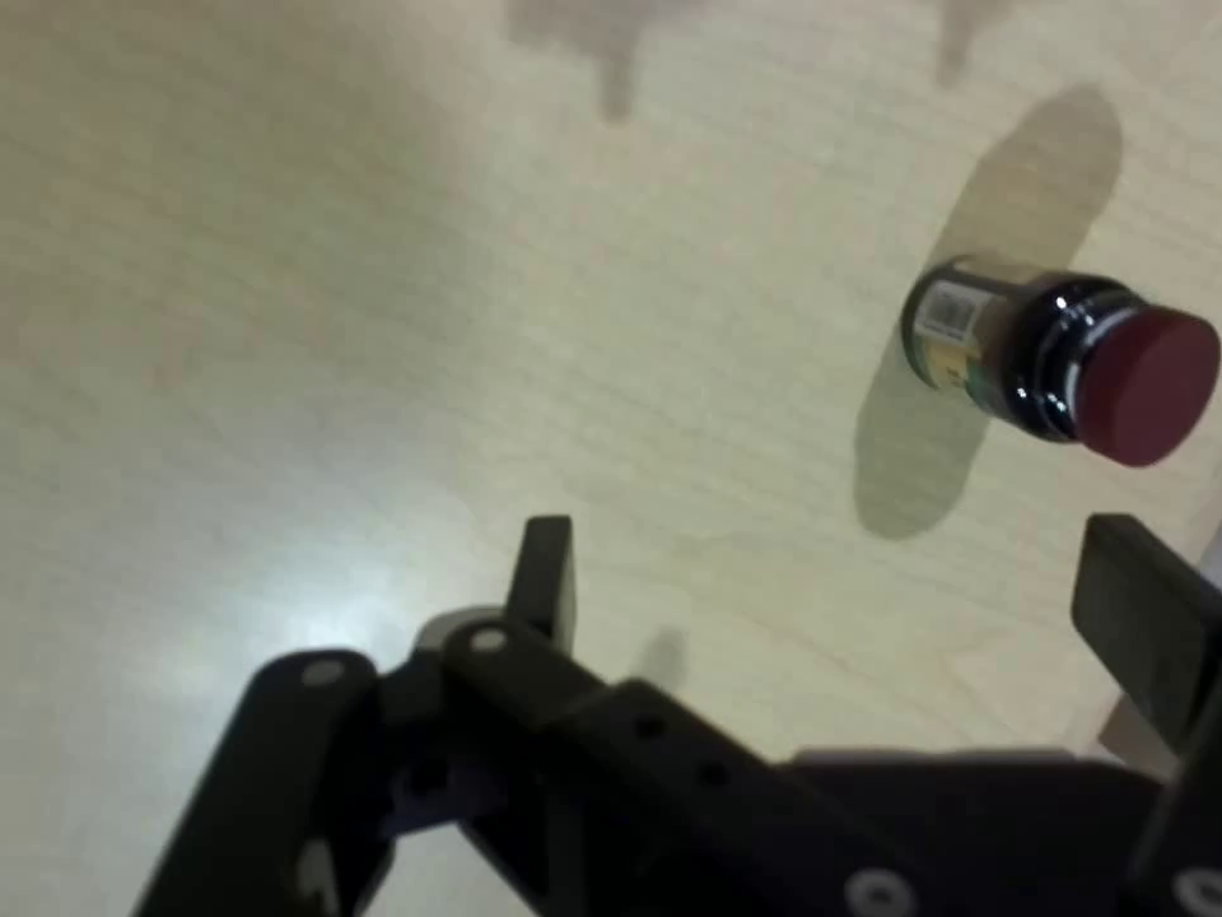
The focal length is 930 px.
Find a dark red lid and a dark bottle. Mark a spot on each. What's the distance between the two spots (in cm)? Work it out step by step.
Dark red lid: at (1156, 358), depth ≈ 22.7 cm
Dark bottle: at (1077, 361), depth ≈ 23.5 cm
Gap in the image plane ≈ 1.6 cm
Depth gap = 23.5 - 22.7 = 0.8 cm
Distance = √(gap in the image plane² + depth gap²) = √(1.6² + 0.8²) = 1.8 cm
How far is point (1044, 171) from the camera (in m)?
0.306
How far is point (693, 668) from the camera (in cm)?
33.6
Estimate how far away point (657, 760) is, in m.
0.087
